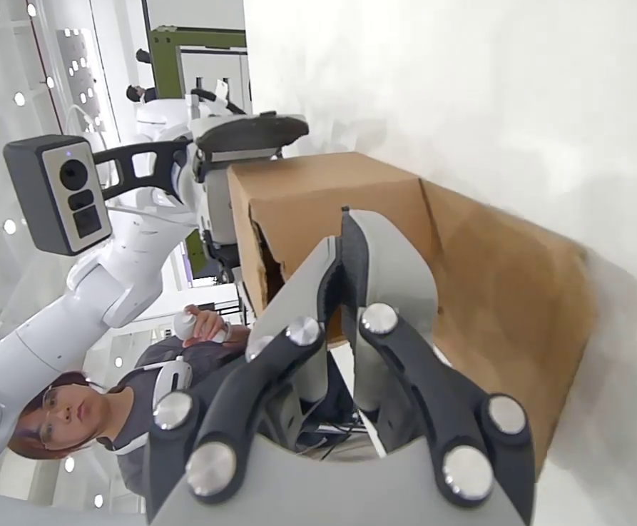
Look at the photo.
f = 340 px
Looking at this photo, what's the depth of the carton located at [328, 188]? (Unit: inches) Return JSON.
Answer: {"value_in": 5.8}
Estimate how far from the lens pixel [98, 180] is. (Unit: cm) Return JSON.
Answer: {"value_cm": 21.5}
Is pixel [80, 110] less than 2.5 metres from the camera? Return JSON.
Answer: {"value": false}
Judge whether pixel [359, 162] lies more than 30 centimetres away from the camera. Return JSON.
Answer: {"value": false}
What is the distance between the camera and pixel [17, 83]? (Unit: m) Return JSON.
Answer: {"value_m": 5.298}
